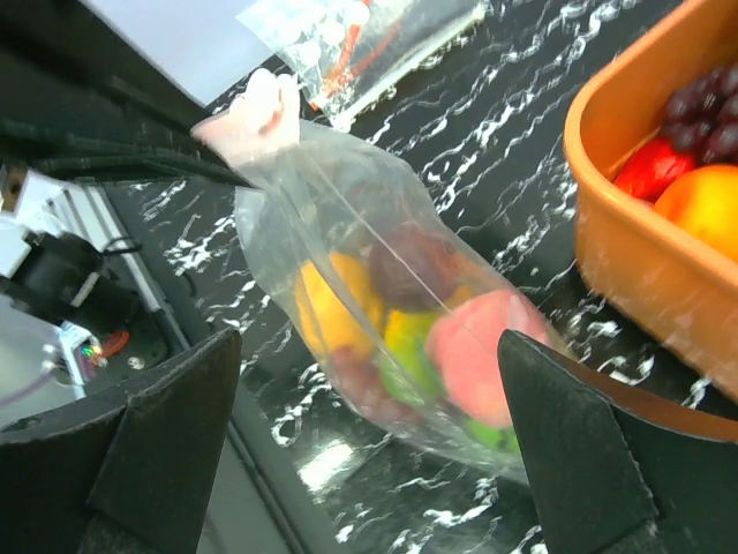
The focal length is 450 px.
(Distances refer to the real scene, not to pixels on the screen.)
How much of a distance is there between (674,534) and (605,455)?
1.6 centimetres

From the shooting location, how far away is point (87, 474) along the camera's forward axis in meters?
0.070

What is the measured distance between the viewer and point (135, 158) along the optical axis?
0.476 ft

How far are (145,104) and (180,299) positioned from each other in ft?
1.456

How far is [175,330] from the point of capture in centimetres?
52.0

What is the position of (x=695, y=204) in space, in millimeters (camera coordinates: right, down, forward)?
(199, -48, 275)

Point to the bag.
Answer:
(381,289)

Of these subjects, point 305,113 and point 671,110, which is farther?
point 305,113

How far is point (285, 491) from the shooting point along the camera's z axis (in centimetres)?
40.5

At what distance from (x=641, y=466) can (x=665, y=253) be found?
0.227 meters

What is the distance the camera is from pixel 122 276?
1.906 ft

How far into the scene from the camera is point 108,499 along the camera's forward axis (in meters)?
0.076

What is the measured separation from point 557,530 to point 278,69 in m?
0.732

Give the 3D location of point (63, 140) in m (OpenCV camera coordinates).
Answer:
(-0.086, -0.040, 0.125)

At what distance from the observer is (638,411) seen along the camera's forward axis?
81 mm

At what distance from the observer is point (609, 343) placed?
38.3cm

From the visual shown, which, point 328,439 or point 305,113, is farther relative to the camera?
point 305,113

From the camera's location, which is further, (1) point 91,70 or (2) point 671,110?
(2) point 671,110
